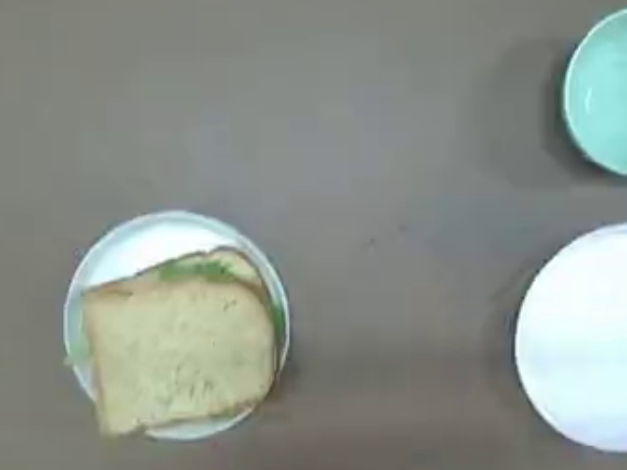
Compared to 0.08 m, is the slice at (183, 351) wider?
Yes.
